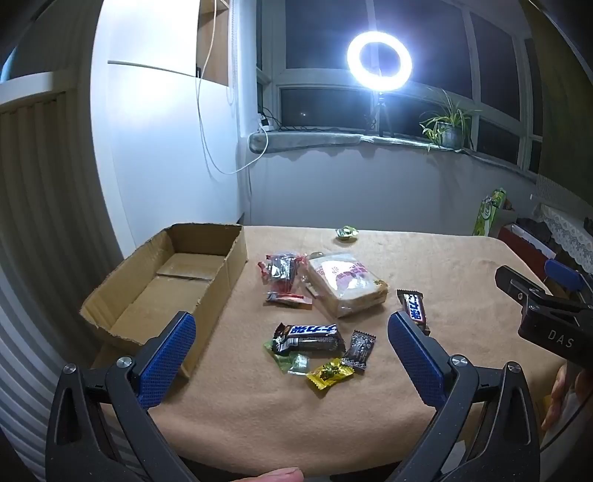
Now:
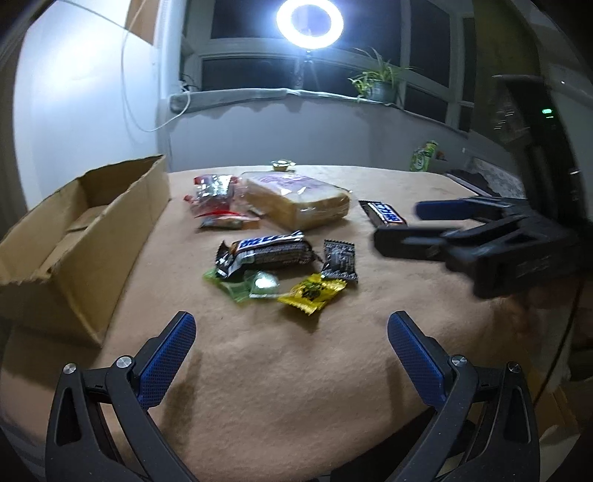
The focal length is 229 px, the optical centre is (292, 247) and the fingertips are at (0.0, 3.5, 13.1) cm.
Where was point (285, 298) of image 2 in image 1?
[310, 376]
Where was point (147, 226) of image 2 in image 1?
[227, 292]
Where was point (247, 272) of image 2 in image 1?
[291, 352]
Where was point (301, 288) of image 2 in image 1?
[322, 371]
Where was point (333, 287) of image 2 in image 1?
[344, 372]
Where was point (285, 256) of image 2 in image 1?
[319, 345]
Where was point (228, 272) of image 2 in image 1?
[279, 348]
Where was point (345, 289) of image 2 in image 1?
[354, 374]
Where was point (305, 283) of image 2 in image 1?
[327, 366]
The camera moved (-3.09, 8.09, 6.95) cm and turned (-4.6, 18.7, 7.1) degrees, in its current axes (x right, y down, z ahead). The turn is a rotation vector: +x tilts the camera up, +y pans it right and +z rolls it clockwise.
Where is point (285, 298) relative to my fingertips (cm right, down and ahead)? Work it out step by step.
Match in image 1: (310, 376)
Lens distortion: too large to triangulate
Estimated depth ~ 14.3 cm
Right of the camera = (x - centre x) * depth / focal length = (285 - 292) * 14.3 / 229 = -0.4 cm
Down from the camera = (y - centre y) * depth / focal length = (298 - 247) * 14.3 / 229 = 3.2 cm
Offset = (right, down, depth) - fingertips = (-0.4, 3.2, 14.3) - (0.0, 3.5, 13.1) = (-0.4, -0.3, 1.2) cm
Would closing now pinch that exact spot? maybe
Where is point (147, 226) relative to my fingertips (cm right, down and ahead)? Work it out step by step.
Match in image 1: (227, 292)
Lens distortion: too large to triangulate
Estimated depth ~ 20.1 cm
Right of the camera ~ -15.0 cm
Down from the camera ~ -2.2 cm
Offset = (right, down, depth) - fingertips = (-15.0, -2.2, 20.1) - (0.0, 3.5, 13.1) = (-15.0, -5.7, 7.0) cm
Would closing now pinch that exact spot? no
